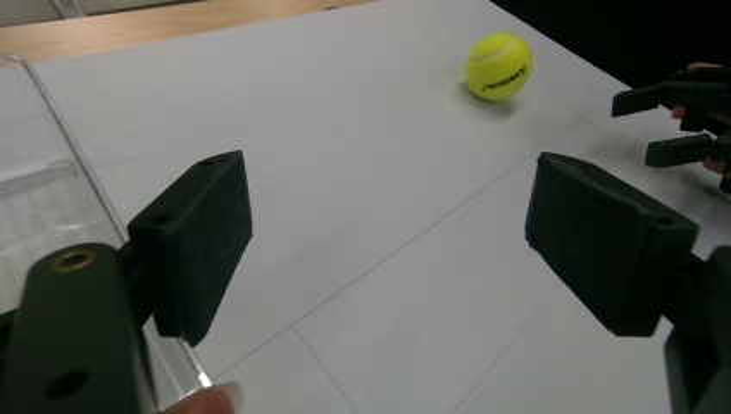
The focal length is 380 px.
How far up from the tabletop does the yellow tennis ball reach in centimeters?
6.4 centimetres
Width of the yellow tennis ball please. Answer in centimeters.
6.3 centimetres
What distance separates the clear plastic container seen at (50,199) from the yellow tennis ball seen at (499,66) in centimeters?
37.6 centimetres
